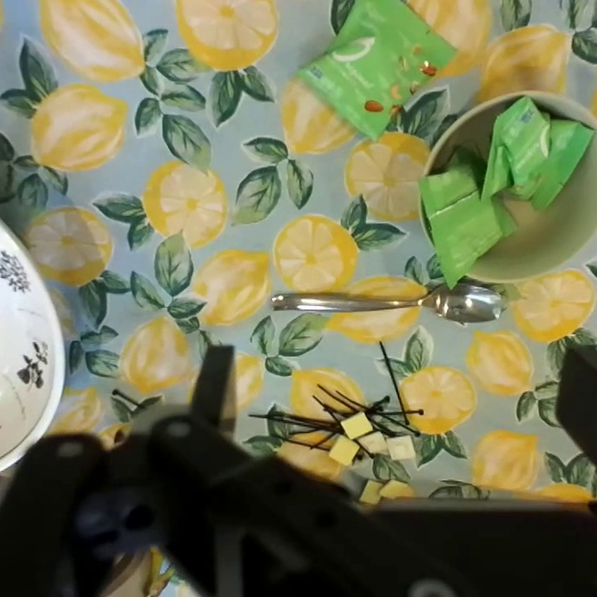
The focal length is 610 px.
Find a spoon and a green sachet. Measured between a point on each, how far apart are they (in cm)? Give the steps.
Spoon: at (470, 303), depth ≈ 54.2 cm
Green sachet: at (570, 135), depth ≈ 45.0 cm
Gap across the image ≈ 13.3 cm
Depth gap = 54.2 − 45.0 = 9.2 cm
Distance = √(gap across the image² + depth gap²) = √(13.3² + 9.2²) = 16.2 cm
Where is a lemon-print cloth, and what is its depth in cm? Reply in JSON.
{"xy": [194, 196], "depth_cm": 53.2}
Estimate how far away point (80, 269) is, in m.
0.56
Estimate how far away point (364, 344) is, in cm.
58.2
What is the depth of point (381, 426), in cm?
61.9
